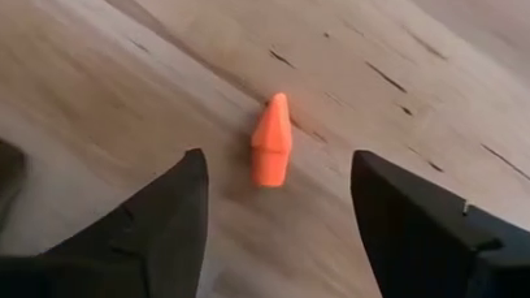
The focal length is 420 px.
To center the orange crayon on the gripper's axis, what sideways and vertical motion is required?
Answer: 0.4 cm left, then 0.2 cm up
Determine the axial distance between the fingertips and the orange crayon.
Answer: 1.1 cm
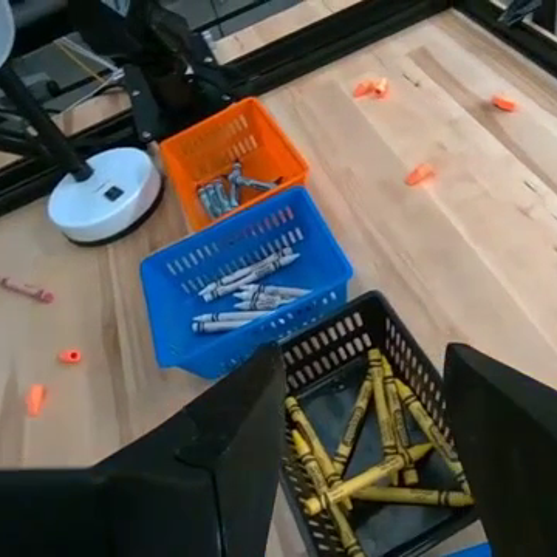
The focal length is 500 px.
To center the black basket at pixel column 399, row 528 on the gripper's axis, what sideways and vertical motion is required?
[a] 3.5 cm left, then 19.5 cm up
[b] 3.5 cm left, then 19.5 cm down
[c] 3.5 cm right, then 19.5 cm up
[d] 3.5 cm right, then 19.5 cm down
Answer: [d]
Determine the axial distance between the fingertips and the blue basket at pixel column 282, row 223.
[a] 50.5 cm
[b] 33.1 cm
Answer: [b]
